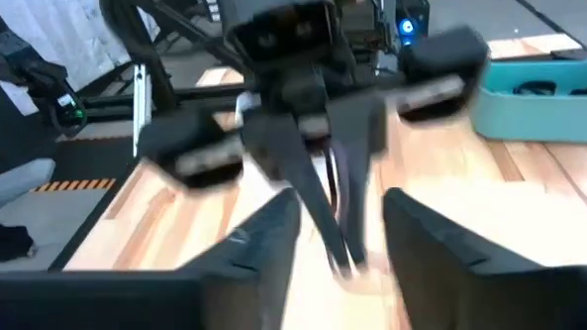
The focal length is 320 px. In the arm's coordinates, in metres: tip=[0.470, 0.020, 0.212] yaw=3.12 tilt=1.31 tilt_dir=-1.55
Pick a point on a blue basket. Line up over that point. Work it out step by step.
Blue basket: at (561, 117)
Where the gripper would land: (354, 274)
Offset right in the picture ≈ 0.260 m
Offset up in the picture ≈ 0.250 m
Picture right, in the arm's axes = (cos(yaw), sin(yaw)) = (cos(3.12), sin(3.12)) = (-1.000, 0.022)
Picture up, in the arm's axes = (-sin(yaw), cos(yaw)) = (-0.022, -1.000)
Move = offset right · picture right + offset up · picture up = 0.260 · (-1.000, 0.022) + 0.250 · (-0.022, -1.000) = (-0.266, -0.244) m
New position = tip + move = (0.470, 0.020) + (-0.266, -0.244) = (0.204, -0.224) m
Distance to move = √((-0.266)² + (-0.244)²) = 0.361 m
Lined up before moving (within 0.02 m)? 0.361 ≥ 0.02, so no
